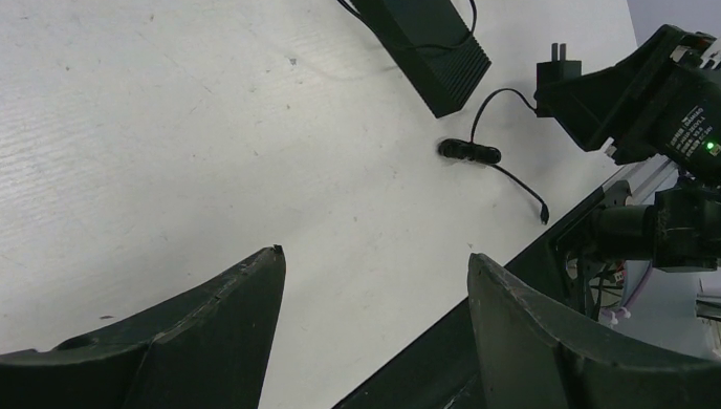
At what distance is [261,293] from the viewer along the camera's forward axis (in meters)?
0.128

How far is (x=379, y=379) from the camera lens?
0.327 metres

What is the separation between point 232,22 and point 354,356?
0.760ft

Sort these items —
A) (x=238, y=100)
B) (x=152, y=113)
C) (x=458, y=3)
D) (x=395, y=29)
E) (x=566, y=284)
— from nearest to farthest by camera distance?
(x=152, y=113)
(x=238, y=100)
(x=395, y=29)
(x=458, y=3)
(x=566, y=284)

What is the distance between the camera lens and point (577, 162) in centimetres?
51.1

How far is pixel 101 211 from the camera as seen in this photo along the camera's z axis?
0.235 meters

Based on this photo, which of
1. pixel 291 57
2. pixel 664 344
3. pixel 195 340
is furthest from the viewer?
pixel 664 344

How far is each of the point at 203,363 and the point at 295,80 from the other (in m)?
0.241

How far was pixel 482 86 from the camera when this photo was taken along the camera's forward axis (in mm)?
417

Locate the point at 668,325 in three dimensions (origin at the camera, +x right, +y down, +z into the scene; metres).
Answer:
(0.451, 0.177, 0.629)

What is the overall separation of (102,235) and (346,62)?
19.3 centimetres

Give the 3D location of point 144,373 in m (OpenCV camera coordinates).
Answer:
(-0.033, 0.026, 0.070)

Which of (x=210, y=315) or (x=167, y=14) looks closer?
(x=210, y=315)

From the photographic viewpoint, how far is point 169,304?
9.8 cm

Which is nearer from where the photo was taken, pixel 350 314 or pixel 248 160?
pixel 248 160

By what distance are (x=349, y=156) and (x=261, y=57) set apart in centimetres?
8.7

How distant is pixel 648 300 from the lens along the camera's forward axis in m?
0.594

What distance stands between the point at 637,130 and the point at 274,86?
0.254m

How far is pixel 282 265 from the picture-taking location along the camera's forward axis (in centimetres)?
15.3

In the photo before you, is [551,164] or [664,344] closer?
[551,164]

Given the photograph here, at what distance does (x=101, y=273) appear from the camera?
233mm

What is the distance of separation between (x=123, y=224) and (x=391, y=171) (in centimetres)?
18.4

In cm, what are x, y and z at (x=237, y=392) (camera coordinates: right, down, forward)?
(-2.9, 4.5, 11.0)
